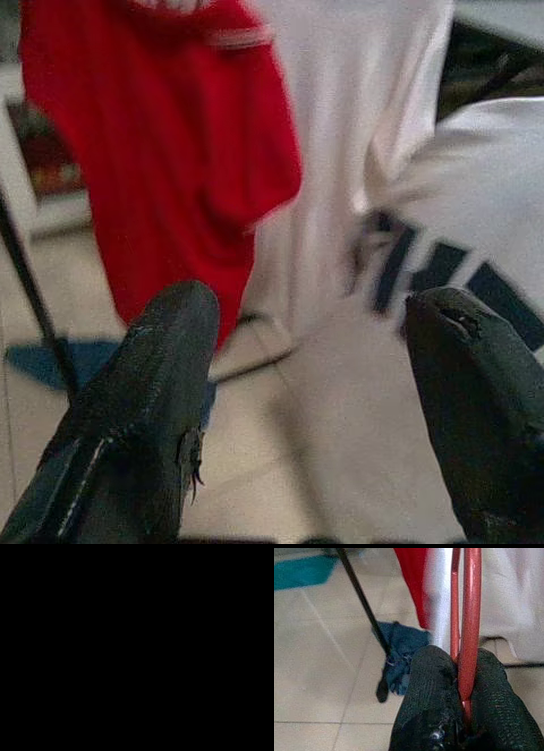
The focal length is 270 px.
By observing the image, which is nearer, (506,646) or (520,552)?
(520,552)

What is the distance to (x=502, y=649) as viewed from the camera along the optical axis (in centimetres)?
100.4

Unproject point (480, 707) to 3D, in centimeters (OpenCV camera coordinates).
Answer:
(1.7, 1.4, 6.4)

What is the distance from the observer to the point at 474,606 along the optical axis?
67mm

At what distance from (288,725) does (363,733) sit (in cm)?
30.3

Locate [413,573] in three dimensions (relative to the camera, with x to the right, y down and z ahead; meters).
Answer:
(0.015, -0.217, 0.756)

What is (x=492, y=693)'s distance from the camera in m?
0.07

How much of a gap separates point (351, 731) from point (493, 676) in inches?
37.80

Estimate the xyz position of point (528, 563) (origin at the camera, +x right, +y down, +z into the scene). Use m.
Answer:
(0.309, -0.222, 0.659)

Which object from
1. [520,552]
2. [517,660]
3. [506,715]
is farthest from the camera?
[517,660]

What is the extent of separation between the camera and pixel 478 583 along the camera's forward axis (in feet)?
0.22

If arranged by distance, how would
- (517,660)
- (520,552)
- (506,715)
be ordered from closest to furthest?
(506,715)
(520,552)
(517,660)

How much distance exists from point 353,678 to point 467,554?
1.07 m

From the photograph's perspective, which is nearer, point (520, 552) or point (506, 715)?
point (506, 715)

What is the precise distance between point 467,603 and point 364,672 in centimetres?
106.6

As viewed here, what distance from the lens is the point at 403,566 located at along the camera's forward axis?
77.2 cm

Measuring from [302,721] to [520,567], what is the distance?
909 mm

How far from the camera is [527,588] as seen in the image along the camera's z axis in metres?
0.71

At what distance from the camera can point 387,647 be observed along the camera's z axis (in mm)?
1062

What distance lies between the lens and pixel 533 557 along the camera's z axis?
63.5 centimetres

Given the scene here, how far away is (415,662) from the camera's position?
0.08m

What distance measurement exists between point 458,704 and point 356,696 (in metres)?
1.02
